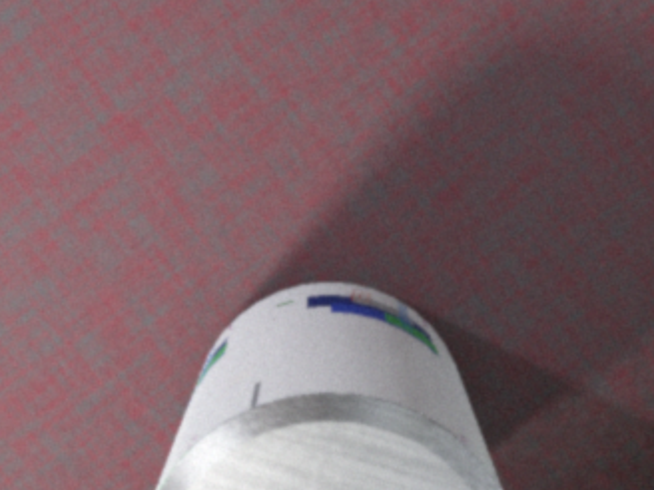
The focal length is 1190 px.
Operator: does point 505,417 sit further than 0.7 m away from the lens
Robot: no
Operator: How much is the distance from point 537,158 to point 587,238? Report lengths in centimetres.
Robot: 2.6 cm
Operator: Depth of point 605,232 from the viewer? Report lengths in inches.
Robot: 12.8 in
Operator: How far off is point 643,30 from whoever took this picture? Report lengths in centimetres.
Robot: 31.6 cm
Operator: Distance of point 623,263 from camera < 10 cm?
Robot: no
